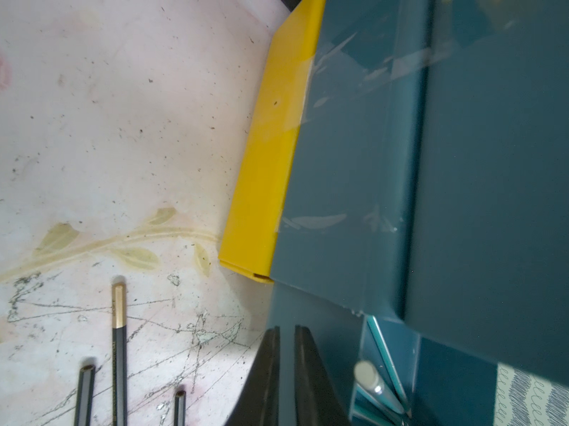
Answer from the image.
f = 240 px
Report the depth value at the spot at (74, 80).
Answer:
14.9 cm
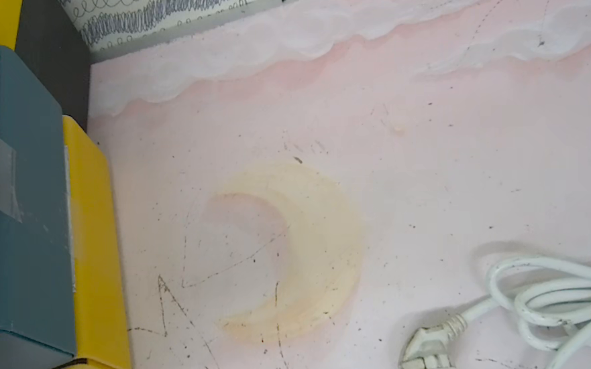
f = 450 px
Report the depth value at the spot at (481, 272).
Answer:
33.8 cm
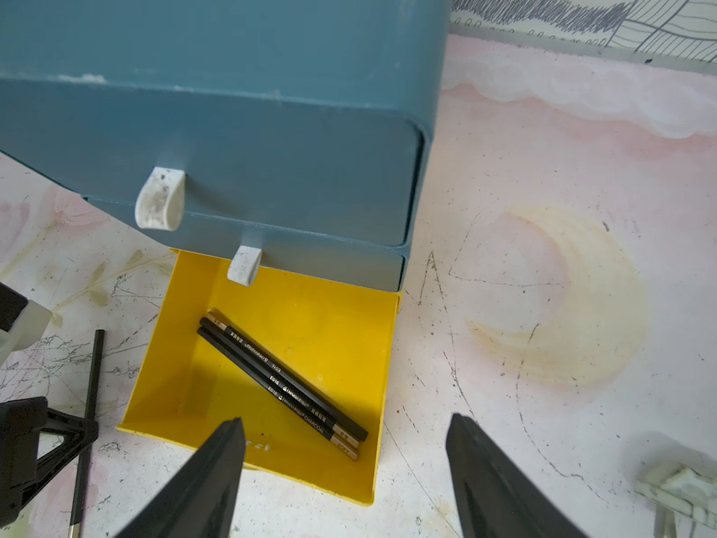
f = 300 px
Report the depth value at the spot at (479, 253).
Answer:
29.0 cm
